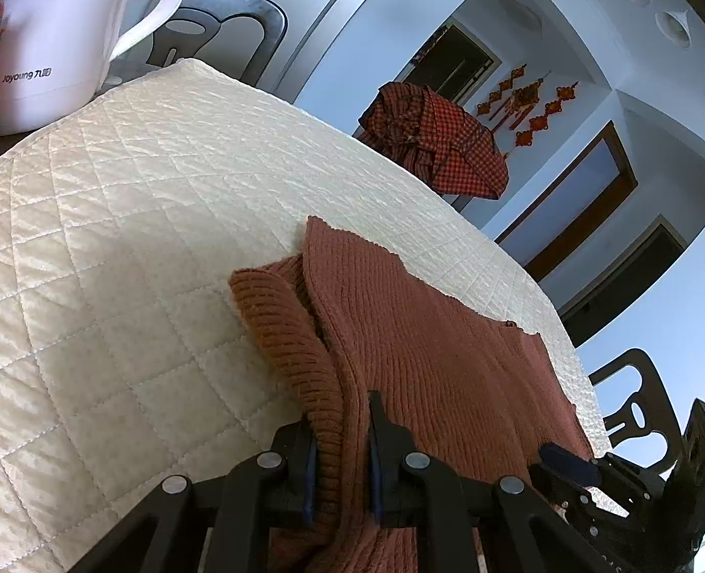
Estimate the extra distance from the camera to the point at (493, 292) compared with the point at (349, 225).
A: 84 mm B: 128 mm C: 195 mm
B
Measure the straight-line distance from the point at (106, 422) to the point at (493, 292).
A: 45 mm B: 94 mm C: 416 mm D: 198 mm
C
which one closer to camera, the point at (106, 422) or the point at (246, 254)?
A: the point at (246, 254) B: the point at (106, 422)
B
When you look at this photo, can you tell me which of the two, the point at (103, 401) or the point at (546, 275), is positioned farther away from the camera that took it?
A: the point at (103, 401) B: the point at (546, 275)
B
Straight-line distance, the point at (546, 275) to the point at (349, 225)?
A: 1619 mm B: 3212 mm C: 6374 mm
B
